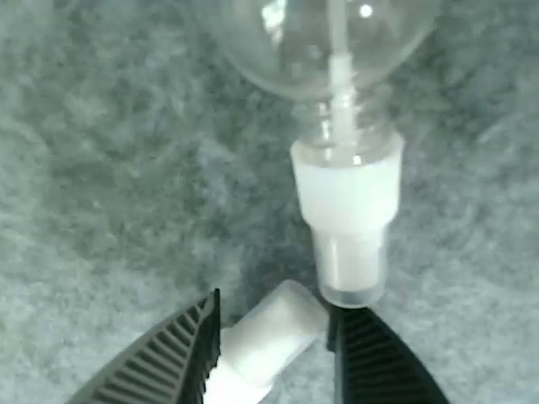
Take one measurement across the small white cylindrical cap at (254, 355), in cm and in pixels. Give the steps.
Physical size ≈ 2.2 cm
Edge pixels: (226, 327), (275, 376)
Size in pixels = sqrt((275 - 226)^2 + (376 - 327)^2) = 69 px
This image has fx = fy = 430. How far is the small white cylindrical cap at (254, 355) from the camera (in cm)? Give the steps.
Distance = focal length * physical size / size in pixels = 430 * 2.2 / 69 = 13.7 cm
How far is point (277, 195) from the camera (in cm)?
12.4
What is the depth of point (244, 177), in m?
0.122
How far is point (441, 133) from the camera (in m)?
0.113
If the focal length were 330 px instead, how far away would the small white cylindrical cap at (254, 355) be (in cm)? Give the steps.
Distance = focal length * physical size / size in pixels = 330 * 2.2 / 69 = 10.5 cm
